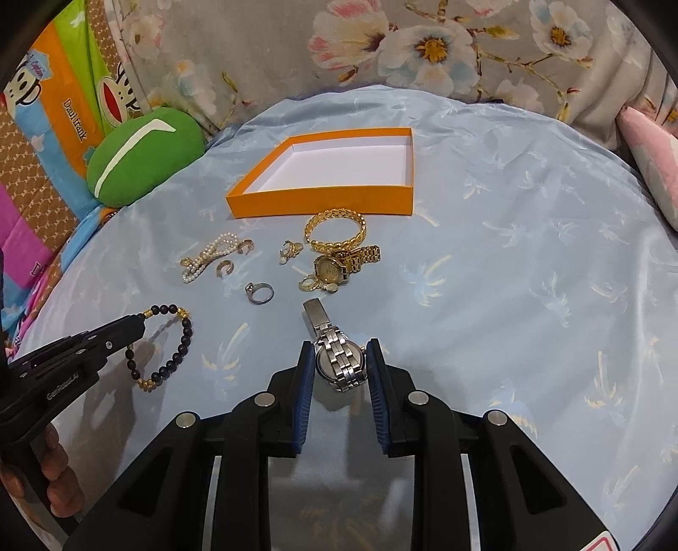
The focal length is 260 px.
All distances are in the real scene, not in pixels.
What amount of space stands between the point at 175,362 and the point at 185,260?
11.3cm

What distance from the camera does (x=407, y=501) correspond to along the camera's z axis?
94 millimetres

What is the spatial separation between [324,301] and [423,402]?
12.2cm

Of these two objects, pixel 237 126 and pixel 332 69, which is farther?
pixel 237 126

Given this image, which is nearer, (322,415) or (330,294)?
(322,415)

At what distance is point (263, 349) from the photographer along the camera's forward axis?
168mm

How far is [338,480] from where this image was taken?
107 millimetres

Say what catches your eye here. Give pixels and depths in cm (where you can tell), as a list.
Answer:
- gold watch [334, 267]: 18.9 cm
- gold chain bracelet [334, 234]
- silver ring [259, 292]
- orange box [318, 203]: 25.4 cm
- silver watch [341, 360]: 11.8 cm

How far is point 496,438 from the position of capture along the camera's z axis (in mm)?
56

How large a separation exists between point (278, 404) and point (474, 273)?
16.8cm

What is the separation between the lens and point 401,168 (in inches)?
12.31

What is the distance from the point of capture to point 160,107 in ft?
1.703

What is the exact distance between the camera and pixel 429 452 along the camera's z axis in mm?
55

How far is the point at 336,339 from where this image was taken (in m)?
0.127

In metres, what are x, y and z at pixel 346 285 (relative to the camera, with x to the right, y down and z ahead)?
(0.005, 0.000, 0.195)

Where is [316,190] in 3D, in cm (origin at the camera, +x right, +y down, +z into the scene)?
(-2.3, -9.1, 24.2)

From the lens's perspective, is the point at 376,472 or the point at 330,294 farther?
the point at 330,294

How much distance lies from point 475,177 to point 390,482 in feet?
1.066
